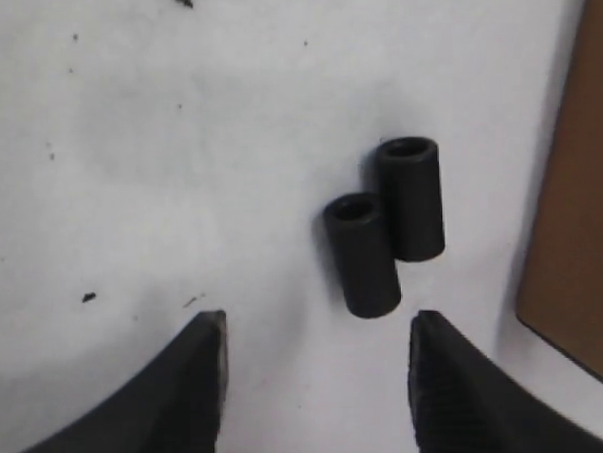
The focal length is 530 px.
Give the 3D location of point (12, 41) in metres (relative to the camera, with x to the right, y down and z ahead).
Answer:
(-0.058, -0.038, 0.110)

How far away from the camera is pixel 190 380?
92 millimetres

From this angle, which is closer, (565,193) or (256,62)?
(256,62)

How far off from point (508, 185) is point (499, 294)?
0.05 metres

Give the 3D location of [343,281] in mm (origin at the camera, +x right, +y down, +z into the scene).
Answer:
(13, 17, 163)

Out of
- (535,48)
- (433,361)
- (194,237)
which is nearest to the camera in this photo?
(433,361)

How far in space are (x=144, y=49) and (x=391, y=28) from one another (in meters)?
0.07

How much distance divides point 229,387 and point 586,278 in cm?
12.4

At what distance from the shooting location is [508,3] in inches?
6.21

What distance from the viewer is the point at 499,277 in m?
0.21

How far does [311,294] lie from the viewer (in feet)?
0.57

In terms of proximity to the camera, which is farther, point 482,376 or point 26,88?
point 26,88

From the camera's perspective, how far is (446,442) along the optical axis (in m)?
0.09

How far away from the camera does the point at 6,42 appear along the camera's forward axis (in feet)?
0.36

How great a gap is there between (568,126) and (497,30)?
0.05 meters

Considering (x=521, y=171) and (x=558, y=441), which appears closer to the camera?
(x=558, y=441)

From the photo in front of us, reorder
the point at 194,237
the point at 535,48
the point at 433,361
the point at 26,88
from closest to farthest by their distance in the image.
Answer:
the point at 433,361
the point at 26,88
the point at 194,237
the point at 535,48

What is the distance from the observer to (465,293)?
0.21 meters

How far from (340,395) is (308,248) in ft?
0.22

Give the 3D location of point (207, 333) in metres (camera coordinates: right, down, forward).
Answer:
(-0.018, 0.020, 0.104)

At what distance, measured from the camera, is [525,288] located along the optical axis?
21.4 cm

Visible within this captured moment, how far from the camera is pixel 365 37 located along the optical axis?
143mm
